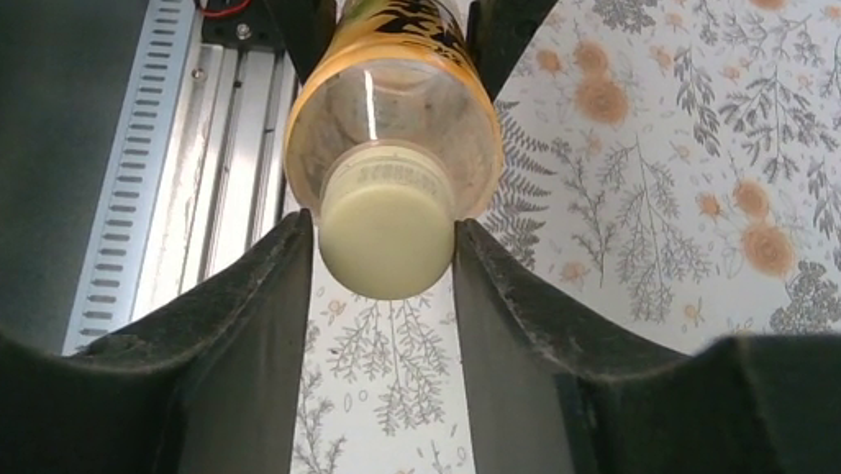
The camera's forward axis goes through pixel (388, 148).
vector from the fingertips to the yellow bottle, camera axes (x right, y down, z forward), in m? (0.003, -0.022, 0.007)
